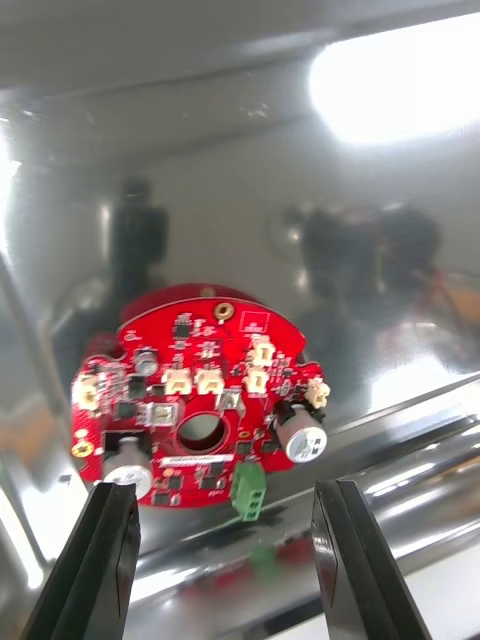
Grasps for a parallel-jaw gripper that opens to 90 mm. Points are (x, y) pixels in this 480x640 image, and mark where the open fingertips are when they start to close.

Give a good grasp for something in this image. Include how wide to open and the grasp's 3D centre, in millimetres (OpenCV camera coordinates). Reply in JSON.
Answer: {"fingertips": [[207, 483], [279, 483]], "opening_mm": 31, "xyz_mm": [6, 69, 156]}

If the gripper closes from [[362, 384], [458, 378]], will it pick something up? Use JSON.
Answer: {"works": false, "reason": "misses"}

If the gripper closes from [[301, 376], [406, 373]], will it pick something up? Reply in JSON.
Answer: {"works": false, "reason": "slips"}

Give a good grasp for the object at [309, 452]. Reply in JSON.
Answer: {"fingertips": [[246, 421], [345, 412]]}

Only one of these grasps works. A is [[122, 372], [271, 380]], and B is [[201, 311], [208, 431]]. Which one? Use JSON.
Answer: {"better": "B", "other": "slips"}

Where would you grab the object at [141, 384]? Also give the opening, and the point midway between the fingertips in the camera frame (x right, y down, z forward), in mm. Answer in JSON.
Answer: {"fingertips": [[193, 333], [194, 417]], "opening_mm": 33, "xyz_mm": [-12, 23, 133]}

